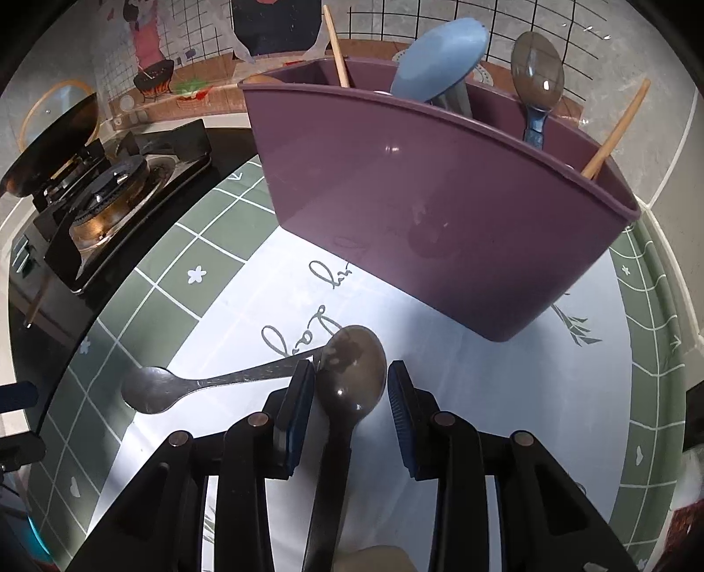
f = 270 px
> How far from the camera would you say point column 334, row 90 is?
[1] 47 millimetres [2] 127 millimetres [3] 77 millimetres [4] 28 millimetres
[3] 77 millimetres
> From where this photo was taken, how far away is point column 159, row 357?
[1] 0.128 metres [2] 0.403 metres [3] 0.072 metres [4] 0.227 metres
[1] 0.128 metres
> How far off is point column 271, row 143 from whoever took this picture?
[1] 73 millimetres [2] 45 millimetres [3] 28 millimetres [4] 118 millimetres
[4] 118 millimetres
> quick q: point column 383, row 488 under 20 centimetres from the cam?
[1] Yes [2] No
[1] Yes
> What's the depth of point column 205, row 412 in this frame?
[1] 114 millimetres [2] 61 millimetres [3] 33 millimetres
[1] 114 millimetres
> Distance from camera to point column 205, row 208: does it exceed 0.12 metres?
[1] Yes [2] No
[1] Yes
